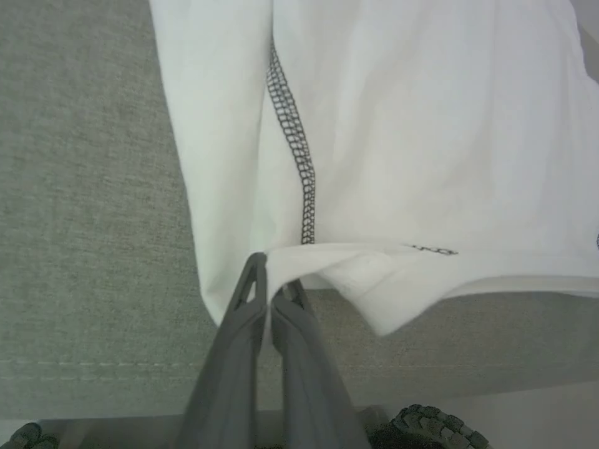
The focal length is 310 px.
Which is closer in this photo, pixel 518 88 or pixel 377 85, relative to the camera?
pixel 377 85

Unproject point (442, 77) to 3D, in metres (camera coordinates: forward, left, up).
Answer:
(0.188, -0.087, 0.089)

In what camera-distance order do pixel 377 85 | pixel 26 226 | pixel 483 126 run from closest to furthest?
1. pixel 26 226
2. pixel 377 85
3. pixel 483 126

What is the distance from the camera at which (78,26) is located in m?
0.10

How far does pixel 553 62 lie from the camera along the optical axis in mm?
243

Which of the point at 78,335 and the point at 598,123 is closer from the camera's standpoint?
the point at 78,335

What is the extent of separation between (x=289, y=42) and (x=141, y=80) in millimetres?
65

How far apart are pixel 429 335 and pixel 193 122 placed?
0.578 feet

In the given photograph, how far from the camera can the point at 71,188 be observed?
0.10m

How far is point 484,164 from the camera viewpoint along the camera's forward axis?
0.658ft

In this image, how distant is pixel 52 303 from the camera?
99 millimetres

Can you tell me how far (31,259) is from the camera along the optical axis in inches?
3.78

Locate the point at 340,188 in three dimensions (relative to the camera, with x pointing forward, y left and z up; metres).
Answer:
(0.153, -0.020, 0.018)

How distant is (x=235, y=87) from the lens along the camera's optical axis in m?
0.12

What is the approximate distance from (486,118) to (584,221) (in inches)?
5.03

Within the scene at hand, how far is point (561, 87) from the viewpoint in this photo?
0.24 meters

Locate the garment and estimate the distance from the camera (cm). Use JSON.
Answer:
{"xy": [444, 143], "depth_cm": 18.4}

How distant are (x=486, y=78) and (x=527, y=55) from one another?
60mm
